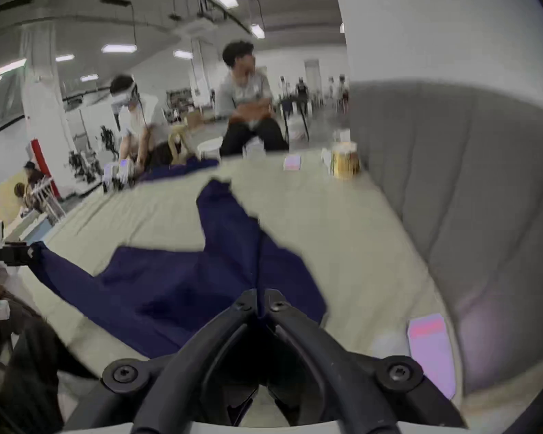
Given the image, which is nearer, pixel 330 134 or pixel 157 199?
pixel 157 199

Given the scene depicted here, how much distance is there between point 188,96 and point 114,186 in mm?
8819

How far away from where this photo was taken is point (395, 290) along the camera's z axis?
32.2 cm

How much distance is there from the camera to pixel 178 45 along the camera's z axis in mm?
5868

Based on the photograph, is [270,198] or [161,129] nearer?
[270,198]

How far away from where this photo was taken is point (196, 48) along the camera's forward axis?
6.042m

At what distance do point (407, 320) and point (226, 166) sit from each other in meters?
0.976

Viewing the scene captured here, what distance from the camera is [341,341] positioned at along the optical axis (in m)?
0.268

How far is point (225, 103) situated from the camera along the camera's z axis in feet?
4.355

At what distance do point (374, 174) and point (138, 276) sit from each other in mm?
834

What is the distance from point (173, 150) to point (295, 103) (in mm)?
2513

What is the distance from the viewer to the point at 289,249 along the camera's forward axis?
0.453 metres

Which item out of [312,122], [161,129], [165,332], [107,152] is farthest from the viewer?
[312,122]

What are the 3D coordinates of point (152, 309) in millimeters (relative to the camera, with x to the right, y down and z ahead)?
(-251, 201, 335)

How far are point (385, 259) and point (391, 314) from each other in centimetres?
13.6

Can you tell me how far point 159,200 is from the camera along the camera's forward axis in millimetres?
768

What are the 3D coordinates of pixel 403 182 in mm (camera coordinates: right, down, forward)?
(349, -86, 436)

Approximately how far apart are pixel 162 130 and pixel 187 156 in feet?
1.128

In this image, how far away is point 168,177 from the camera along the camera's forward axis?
98.3 cm

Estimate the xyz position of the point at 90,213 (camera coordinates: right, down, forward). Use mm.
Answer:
(-1040, -9, 801)

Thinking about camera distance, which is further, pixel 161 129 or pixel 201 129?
pixel 201 129

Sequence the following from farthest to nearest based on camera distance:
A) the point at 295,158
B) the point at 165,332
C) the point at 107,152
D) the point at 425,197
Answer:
1. the point at 107,152
2. the point at 295,158
3. the point at 425,197
4. the point at 165,332

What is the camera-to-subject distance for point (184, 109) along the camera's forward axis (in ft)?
25.499
